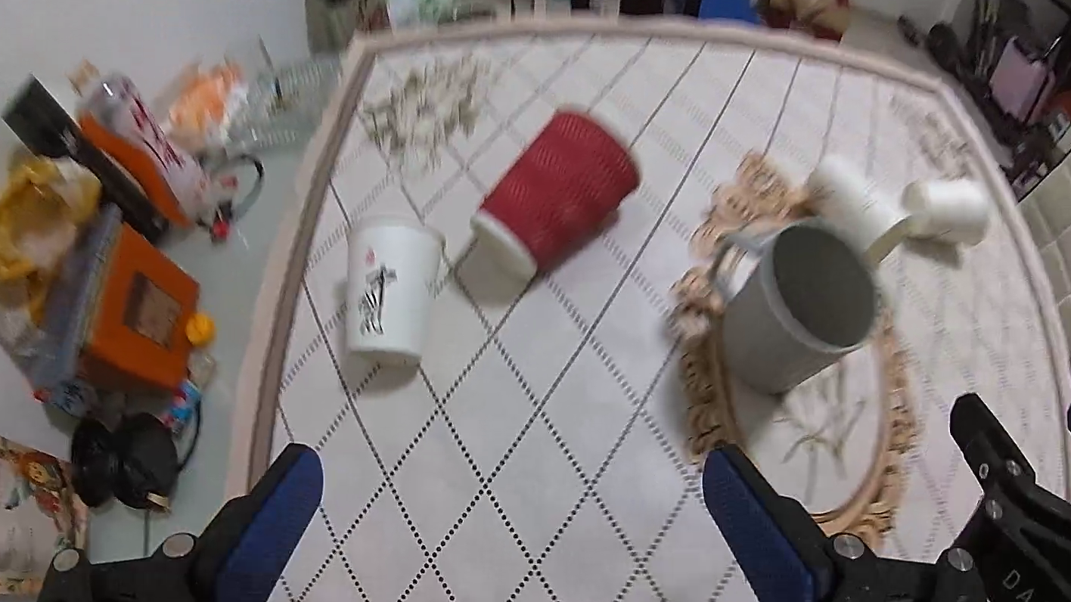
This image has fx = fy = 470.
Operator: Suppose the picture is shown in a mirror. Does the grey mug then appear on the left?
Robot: yes
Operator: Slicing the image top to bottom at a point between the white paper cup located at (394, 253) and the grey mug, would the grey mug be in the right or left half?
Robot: right
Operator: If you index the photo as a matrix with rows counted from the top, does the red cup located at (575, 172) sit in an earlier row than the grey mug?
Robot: yes
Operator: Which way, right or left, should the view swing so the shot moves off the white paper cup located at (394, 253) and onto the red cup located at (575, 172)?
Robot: right
